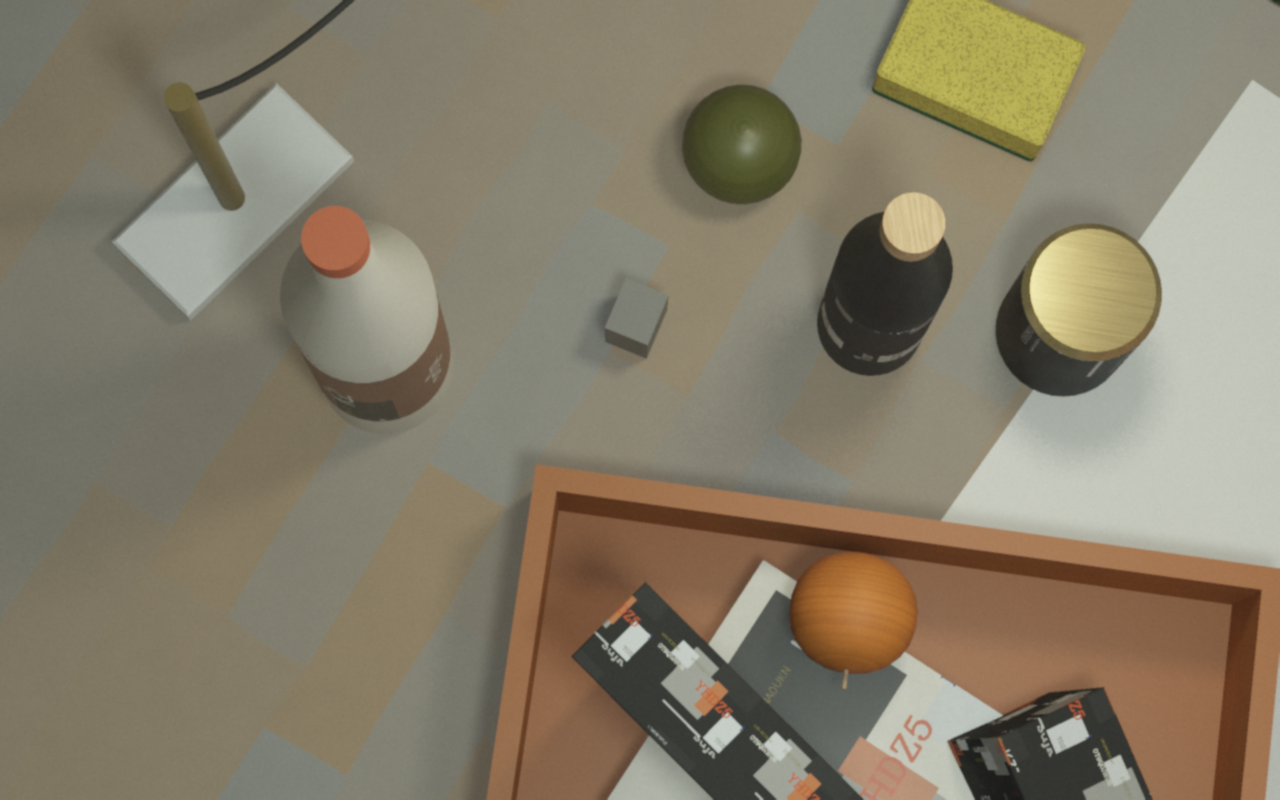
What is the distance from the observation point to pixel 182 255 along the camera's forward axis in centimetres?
156.2

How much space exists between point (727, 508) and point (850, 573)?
7.7 centimetres

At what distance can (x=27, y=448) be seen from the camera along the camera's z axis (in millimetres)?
1556

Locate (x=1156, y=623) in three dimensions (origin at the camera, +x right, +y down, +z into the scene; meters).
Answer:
(0.284, 0.123, 1.541)

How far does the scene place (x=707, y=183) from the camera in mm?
1543

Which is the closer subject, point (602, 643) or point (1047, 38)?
point (602, 643)

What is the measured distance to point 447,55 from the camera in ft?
5.25

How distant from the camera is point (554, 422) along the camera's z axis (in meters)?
1.56

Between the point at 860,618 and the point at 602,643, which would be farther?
the point at 860,618

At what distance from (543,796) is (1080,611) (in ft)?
1.02

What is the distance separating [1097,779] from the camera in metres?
1.43

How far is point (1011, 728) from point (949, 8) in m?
0.41

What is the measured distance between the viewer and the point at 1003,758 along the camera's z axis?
1.43m

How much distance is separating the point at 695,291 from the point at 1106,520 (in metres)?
0.26

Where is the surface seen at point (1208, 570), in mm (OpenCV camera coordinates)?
(299, 90, 1474)

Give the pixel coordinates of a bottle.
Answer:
(886,287)

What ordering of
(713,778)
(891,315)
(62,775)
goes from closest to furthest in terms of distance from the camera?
1. (713,778)
2. (891,315)
3. (62,775)

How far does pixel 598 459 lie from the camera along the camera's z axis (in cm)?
155.8
